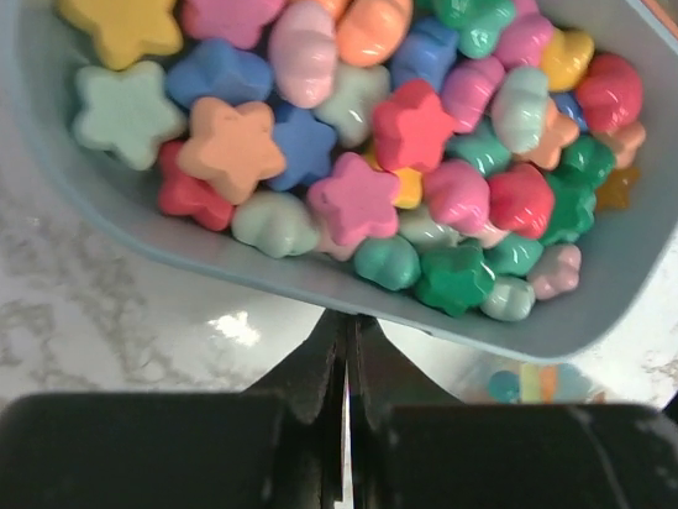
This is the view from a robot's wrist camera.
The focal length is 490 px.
How much extra depth does the grey-blue oval tray located at 673,135 have over the candies located at 357,135? Measure in inches. Round it. Just the number.
Answer:
1
How much extra depth does the surface at 311,314 have over the surface at 84,387? Measure in inches. Round it. Just the number.
Answer:
1
How much extra depth does the surface at 451,373 have over the surface at 647,88? Measure in inches. Round it. Just the number.
Answer:
2
How much extra depth does the surface at 455,387 have over the surface at 437,276? Measure in inches. Round it. Just the number.
Answer:
3
